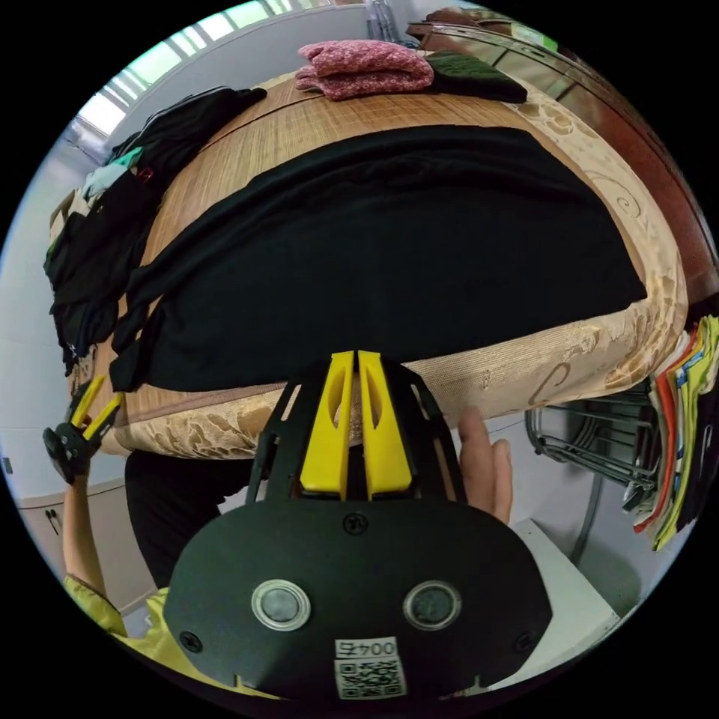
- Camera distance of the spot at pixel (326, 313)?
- 21.9 cm
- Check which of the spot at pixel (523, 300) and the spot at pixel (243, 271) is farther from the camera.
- The spot at pixel (243, 271)
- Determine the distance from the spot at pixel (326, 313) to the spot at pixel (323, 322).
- 1.0 cm
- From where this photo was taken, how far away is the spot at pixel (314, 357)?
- 21.6 cm
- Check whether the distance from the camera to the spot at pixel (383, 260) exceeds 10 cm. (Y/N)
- Y
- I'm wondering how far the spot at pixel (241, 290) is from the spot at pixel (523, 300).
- 35.0 cm
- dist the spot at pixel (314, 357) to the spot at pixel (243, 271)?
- 16.7 cm
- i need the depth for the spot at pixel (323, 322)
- 21.8 cm
